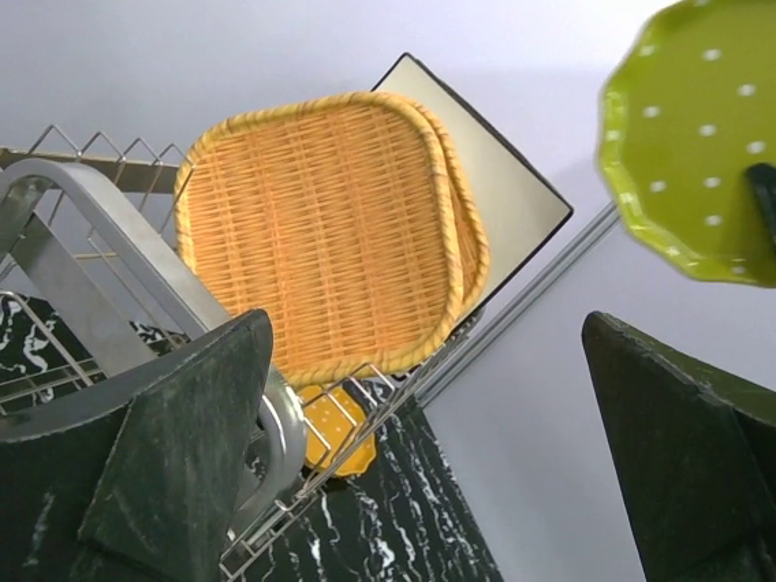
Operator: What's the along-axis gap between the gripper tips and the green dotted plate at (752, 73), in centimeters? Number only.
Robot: 22.7
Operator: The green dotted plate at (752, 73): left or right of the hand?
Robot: right
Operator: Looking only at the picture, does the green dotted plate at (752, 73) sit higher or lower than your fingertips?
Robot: higher
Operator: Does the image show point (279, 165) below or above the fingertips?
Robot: above
